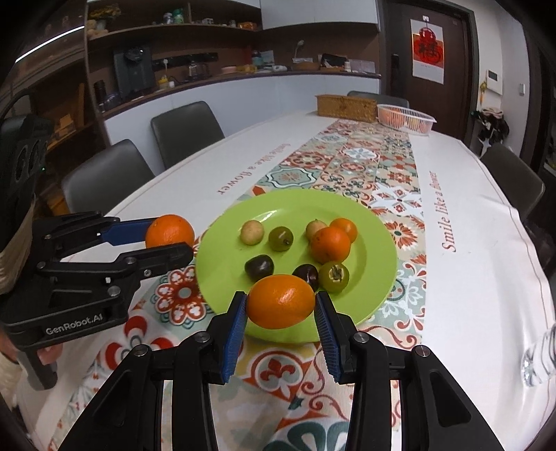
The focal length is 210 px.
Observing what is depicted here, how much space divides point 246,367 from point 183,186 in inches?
14.67

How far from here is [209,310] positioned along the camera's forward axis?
7.61 inches

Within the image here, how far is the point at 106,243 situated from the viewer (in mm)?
288

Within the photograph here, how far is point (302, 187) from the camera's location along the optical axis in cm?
34.7

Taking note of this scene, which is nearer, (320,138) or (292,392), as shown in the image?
(292,392)

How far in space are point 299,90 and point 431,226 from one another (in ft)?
5.969

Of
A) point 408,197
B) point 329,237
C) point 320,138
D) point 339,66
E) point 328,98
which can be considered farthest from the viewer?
point 339,66

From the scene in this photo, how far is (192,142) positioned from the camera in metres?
0.913

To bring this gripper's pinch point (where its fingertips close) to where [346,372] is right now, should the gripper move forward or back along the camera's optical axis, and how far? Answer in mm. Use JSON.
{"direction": "back", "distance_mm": 68}

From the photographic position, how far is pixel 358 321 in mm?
153

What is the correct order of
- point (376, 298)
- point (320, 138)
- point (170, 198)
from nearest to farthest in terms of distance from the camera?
point (376, 298), point (170, 198), point (320, 138)

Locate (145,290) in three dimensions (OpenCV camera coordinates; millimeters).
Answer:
(-161, 62, 213)

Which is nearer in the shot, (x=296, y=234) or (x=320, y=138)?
(x=296, y=234)

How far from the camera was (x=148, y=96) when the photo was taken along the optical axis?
69.2cm

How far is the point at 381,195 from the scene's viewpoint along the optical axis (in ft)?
1.039

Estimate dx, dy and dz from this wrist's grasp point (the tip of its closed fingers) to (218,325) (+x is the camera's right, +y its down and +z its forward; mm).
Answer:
(-28, 1, -45)

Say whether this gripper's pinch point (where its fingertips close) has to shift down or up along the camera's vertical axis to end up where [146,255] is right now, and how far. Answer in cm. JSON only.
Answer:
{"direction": "up", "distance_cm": 2.7}

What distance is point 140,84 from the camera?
0.840 m

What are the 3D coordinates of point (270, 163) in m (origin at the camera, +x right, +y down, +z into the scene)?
(-0.024, -0.160, 0.436)

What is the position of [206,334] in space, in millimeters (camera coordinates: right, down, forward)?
(-30, 38, 75)

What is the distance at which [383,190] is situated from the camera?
33.0cm

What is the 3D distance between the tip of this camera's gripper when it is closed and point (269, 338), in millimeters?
47

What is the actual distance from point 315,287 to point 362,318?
0.051 metres

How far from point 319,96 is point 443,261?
33.13 inches

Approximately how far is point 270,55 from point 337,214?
89.19 inches

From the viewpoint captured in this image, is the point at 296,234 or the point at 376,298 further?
the point at 296,234

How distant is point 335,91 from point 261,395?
1924 mm
